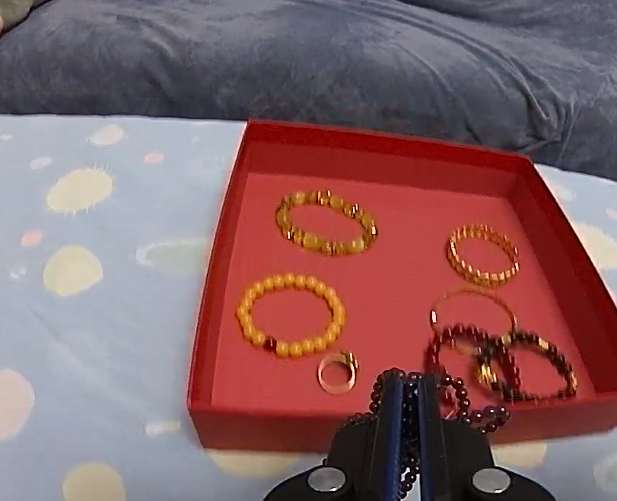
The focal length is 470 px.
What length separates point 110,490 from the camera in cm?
19.3

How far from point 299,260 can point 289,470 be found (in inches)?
5.76

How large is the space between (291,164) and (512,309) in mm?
206

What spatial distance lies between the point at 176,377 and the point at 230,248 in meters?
0.097

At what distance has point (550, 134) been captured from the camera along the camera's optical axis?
0.829m

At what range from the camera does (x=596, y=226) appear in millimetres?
386

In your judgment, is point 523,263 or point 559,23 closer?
point 523,263

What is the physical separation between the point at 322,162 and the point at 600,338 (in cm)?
24.9

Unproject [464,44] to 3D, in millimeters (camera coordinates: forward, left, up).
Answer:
(847, -298, 423)

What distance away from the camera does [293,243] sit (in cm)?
32.8

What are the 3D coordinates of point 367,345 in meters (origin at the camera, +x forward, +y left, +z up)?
(0.270, -0.034, -0.056)

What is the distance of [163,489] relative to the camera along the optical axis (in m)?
0.198

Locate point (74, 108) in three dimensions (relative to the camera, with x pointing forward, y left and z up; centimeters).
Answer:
(79.8, 46.3, 26.9)

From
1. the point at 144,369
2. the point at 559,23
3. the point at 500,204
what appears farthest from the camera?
the point at 559,23

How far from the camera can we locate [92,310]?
0.888 ft

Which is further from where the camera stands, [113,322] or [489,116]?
[489,116]

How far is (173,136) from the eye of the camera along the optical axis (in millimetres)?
424

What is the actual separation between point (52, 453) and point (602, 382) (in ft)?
1.058

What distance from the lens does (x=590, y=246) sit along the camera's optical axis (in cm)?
36.1

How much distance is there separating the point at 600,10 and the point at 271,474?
4.422 ft

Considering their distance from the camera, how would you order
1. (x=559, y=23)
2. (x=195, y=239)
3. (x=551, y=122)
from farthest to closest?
1. (x=559, y=23)
2. (x=551, y=122)
3. (x=195, y=239)

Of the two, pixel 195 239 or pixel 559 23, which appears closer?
pixel 195 239

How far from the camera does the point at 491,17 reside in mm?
1029
